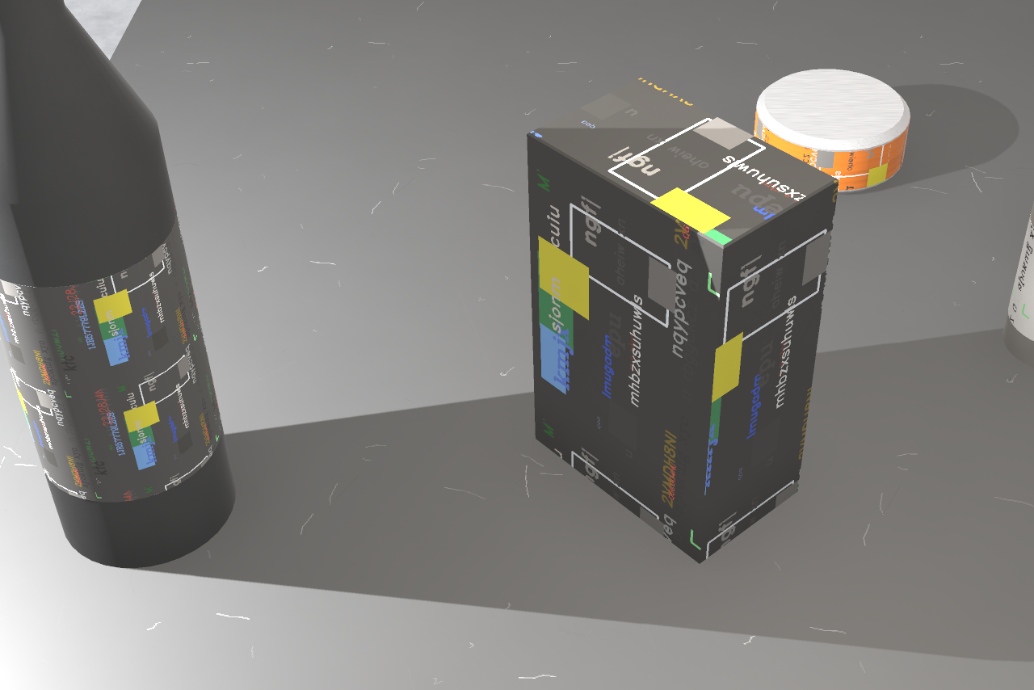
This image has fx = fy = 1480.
Has the box at (675,309) got more than 80 cm of space between it and the camera? (yes/no) No
What distance is the can at (837,124) from the camera at? I need it in cm. Digits only. 81.1
Going by depth from the camera, is pixel (944,35) the nearer one relative to pixel (705,161)? (yes/no) No
What's farther from the viewpoint: pixel (610,414) or pixel (526,35)? pixel (526,35)
